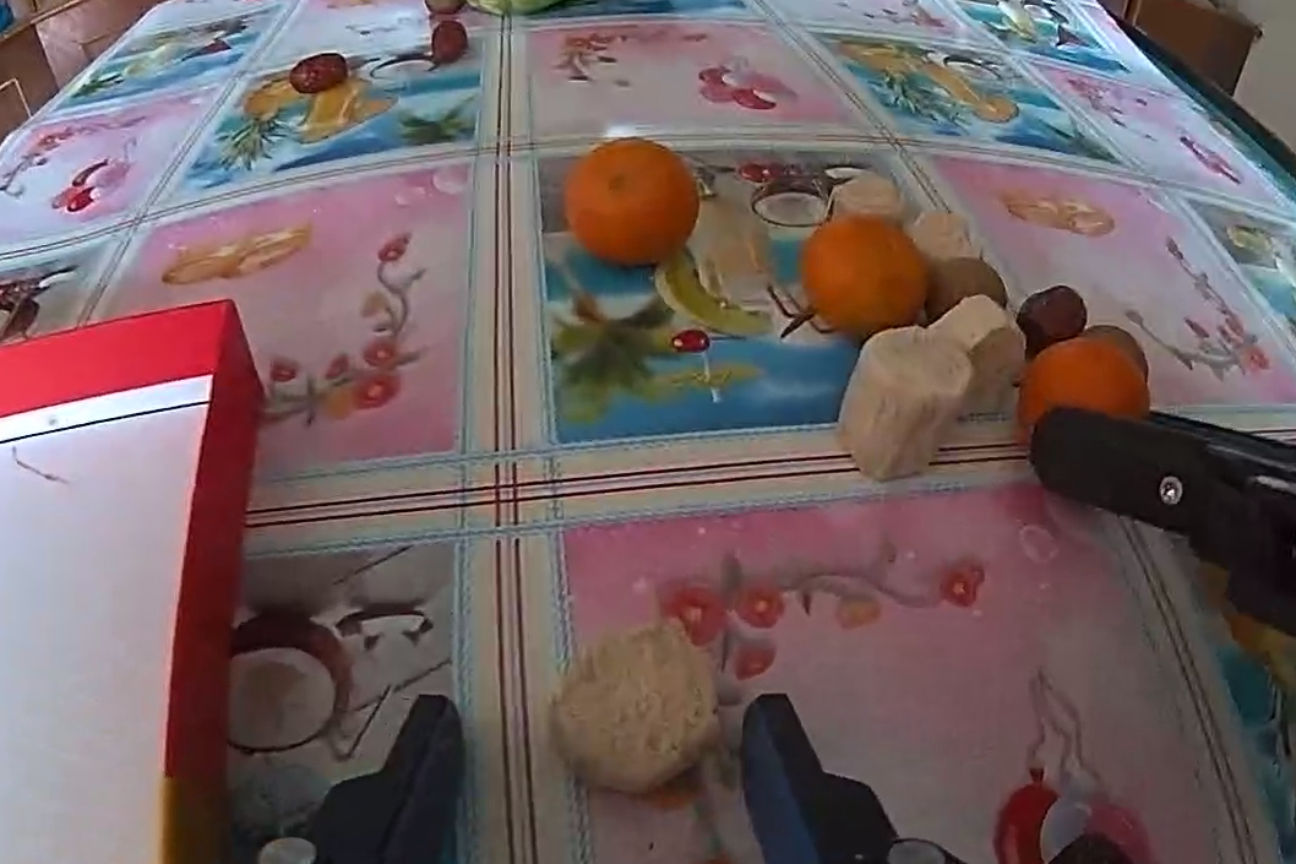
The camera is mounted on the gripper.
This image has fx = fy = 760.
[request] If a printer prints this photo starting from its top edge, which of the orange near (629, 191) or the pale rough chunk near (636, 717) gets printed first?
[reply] The orange.
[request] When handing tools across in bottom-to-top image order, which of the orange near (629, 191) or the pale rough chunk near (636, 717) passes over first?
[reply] The pale rough chunk.
